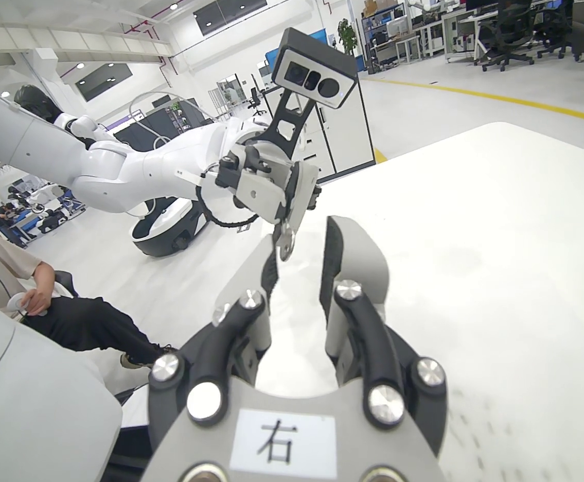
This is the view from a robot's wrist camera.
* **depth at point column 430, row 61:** 5.05 meters.
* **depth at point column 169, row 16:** 5.14 meters.
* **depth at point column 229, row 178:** 0.20 meters.
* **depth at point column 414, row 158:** 0.54 meters.
